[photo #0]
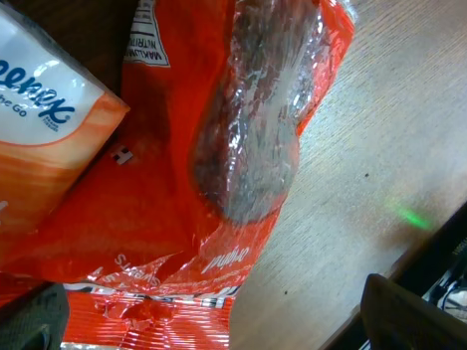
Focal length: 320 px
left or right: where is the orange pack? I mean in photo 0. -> Left
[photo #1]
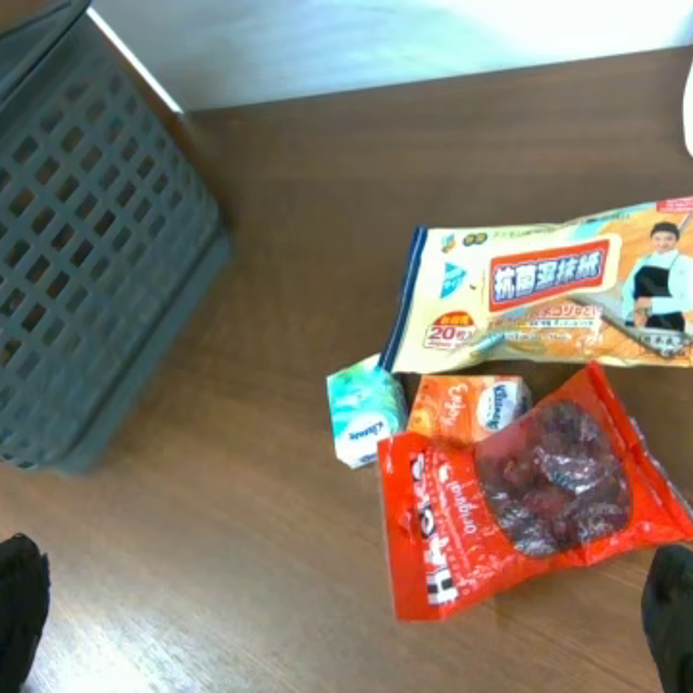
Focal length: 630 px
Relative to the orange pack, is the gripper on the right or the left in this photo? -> Left
